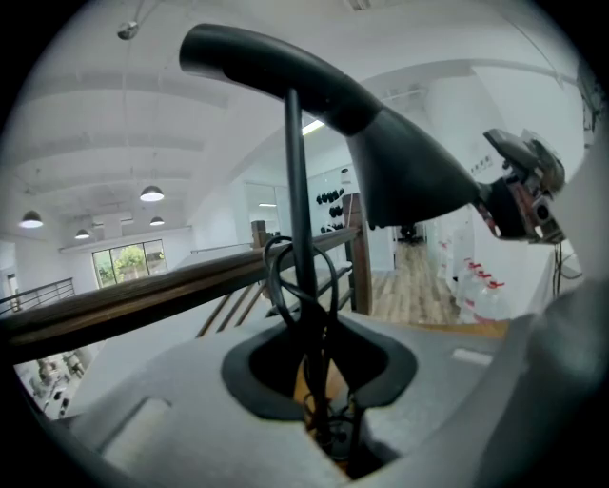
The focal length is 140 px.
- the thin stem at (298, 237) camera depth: 9 cm
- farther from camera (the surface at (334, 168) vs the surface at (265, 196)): the surface at (265, 196)
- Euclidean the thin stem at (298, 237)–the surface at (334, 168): 345 cm
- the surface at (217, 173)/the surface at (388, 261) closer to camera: the surface at (217, 173)
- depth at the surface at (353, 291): 97 cm
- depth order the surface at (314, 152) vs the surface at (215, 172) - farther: the surface at (314, 152)
